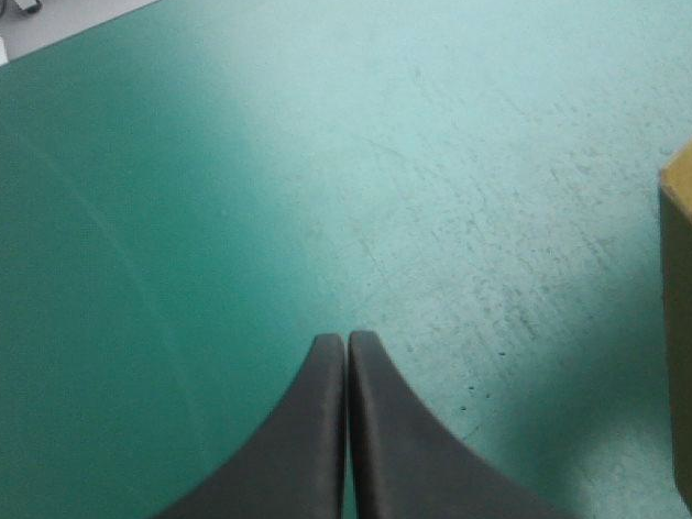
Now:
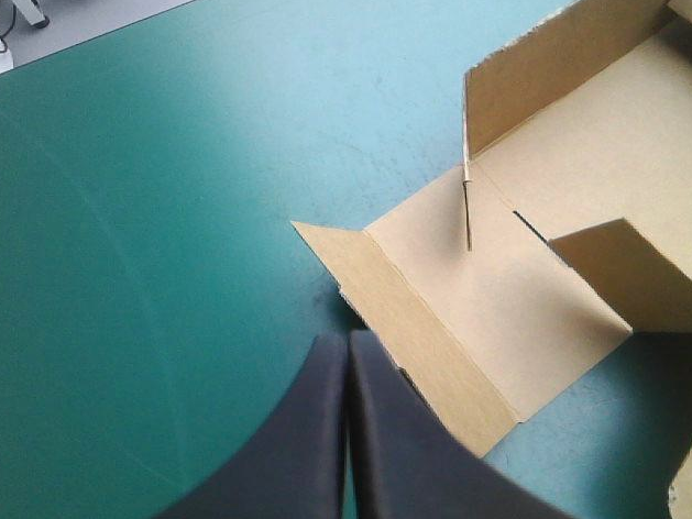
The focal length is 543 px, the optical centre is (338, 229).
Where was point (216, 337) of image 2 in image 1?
[244, 377]
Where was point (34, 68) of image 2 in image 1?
[25, 64]
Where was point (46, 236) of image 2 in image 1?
[45, 260]
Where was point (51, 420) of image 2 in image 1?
[57, 479]
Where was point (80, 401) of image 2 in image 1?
[90, 457]
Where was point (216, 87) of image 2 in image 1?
[231, 83]
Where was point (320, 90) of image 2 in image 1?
[351, 85]
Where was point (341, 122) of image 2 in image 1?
[377, 122]
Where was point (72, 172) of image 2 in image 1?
[71, 183]
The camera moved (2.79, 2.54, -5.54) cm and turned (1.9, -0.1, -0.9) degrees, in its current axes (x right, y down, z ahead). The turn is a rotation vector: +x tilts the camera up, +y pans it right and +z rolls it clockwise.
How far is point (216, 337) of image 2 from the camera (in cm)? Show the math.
In image 1: (244, 377)
Lens distortion: small
Without the rotation = (244, 377) rotated by (-1.9, 0.1, 0.9) degrees = (242, 395)
Parallax in y = 395 − 337 = 58 px
Pixels from centre = 395 − 229 = 166 px
Depth = (focal length × move down − pixels from centre × move ahead) ÷ parallax = (543 × 2.54 − 166 × (-5.54)) ÷ 58 = (1379.22 − (-919.64)) ÷ 58 = 2298.86 ÷ 58 = 39.6 cm
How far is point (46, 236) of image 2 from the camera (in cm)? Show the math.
In image 1: (45, 260)
Lens distortion: small
Without the rotation = (45, 260) rotated by (-1.9, 0.1, 0.9) degrees = (45, 273)
Parallax in y = 273 − 236 = 37 px
Pixels from centre = 273 − 229 = 44 px
Depth = (focal length × move down − pixels from centre × move ahead) ÷ parallax = (543 × 2.54 − 44 × (-5.54)) ÷ 37 = (1379.22 − (-243.76)) ÷ 37 = 1622.98 ÷ 37 = 43.9 cm
